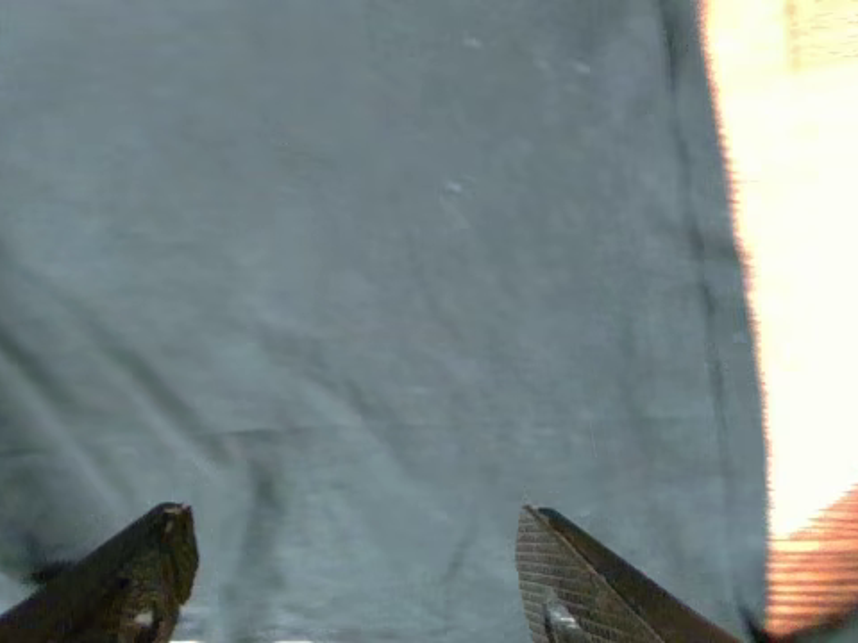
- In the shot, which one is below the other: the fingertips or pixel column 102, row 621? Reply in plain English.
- In the shot, pixel column 102, row 621 is below the fingertips.
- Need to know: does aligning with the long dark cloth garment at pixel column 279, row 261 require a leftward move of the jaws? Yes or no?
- Yes.
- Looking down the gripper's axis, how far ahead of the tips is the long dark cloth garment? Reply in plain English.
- About 185 mm, forward only.
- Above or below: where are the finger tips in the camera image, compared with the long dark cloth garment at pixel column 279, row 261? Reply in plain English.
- In the camera image, the finger tips are below the long dark cloth garment at pixel column 279, row 261.
